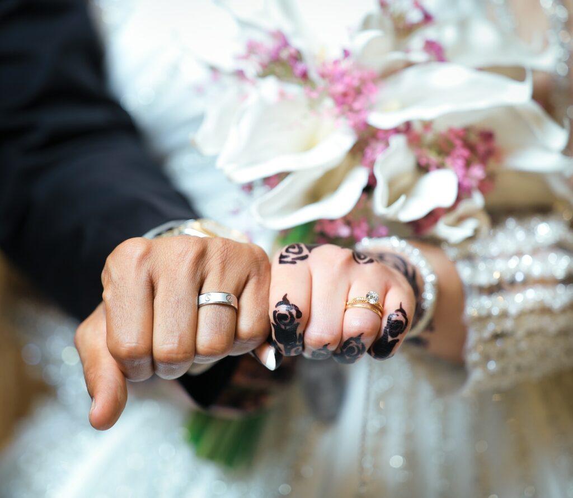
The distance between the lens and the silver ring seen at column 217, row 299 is 33 cm.
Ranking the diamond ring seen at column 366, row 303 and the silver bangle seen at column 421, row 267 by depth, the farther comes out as the silver bangle.
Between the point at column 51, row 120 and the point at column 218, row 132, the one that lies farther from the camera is the point at column 51, row 120.
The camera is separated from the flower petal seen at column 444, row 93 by 42 cm.
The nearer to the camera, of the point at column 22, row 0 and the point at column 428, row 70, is the point at column 428, row 70.
